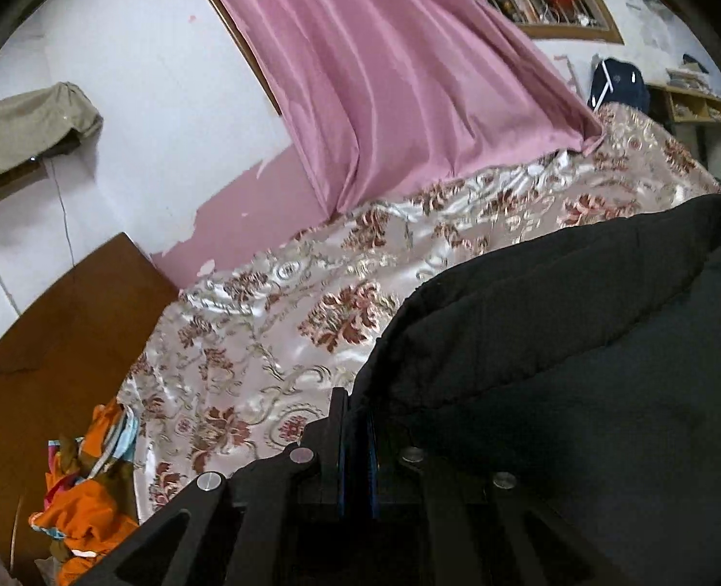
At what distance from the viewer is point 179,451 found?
1.480 feet

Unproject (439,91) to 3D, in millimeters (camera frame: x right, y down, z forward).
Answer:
(269, -695, 823)

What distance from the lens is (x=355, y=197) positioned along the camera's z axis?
1019 millimetres

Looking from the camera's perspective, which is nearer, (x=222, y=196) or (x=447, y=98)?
(x=447, y=98)

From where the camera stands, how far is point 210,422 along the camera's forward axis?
1.327 ft

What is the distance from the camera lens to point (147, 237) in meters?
1.122

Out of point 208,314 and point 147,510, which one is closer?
point 147,510

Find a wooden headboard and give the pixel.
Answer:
[53, 342]

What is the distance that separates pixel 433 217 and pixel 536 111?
0.641 metres

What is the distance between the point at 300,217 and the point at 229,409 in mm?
828

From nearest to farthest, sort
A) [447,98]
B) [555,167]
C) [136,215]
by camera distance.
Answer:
[555,167] → [447,98] → [136,215]

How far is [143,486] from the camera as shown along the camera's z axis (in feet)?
1.280

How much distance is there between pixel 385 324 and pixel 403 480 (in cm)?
31.5

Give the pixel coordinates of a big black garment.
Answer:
(575, 370)

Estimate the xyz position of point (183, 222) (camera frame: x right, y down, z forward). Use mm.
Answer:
(-771, -325, 1117)

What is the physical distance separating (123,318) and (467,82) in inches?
57.86

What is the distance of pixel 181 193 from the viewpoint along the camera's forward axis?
104.7cm

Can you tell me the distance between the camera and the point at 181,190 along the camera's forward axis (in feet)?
3.417

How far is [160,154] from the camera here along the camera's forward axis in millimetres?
943
